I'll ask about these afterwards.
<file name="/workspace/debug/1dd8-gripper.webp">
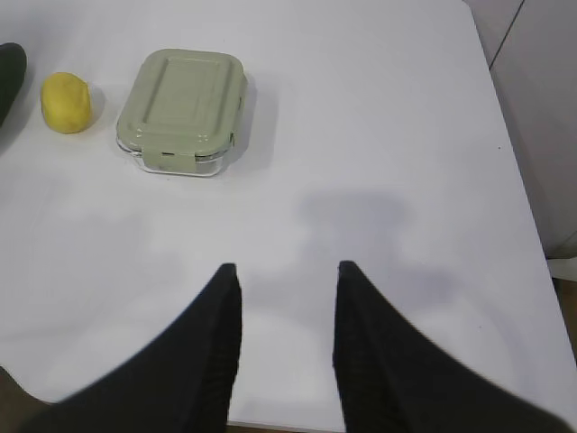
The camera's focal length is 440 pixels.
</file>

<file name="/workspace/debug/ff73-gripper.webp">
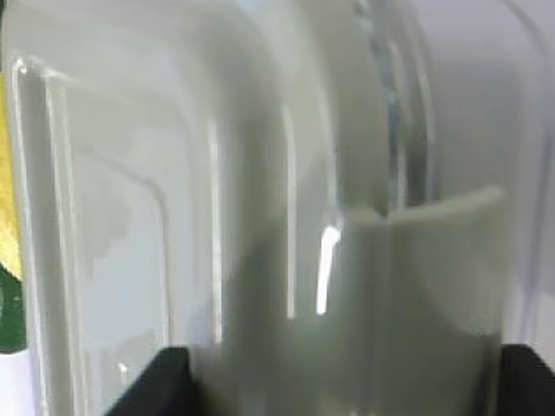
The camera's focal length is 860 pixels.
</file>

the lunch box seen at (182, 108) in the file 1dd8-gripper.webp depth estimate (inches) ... 16
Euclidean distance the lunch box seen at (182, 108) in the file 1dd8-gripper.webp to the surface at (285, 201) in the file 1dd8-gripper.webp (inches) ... 5
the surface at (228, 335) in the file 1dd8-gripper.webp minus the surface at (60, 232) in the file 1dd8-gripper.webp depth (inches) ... -12
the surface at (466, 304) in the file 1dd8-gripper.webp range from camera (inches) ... 15
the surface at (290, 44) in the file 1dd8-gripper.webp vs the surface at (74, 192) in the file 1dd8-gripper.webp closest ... surface at (74, 192) in the file 1dd8-gripper.webp
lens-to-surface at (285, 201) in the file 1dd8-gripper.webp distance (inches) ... 17
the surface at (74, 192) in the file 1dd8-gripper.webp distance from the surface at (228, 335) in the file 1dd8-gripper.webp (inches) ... 15
